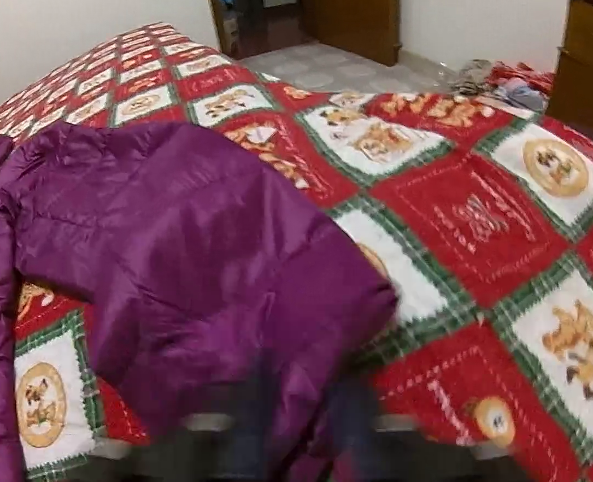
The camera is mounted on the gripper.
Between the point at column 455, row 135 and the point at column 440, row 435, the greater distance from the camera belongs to the point at column 455, row 135.
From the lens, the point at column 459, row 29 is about 1317 millimetres away.
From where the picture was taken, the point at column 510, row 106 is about 990 millimetres away.
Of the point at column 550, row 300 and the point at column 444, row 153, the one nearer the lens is the point at column 550, row 300.
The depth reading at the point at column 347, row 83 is 1723 millimetres.
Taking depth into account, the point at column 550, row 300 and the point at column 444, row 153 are 114 millimetres apart.
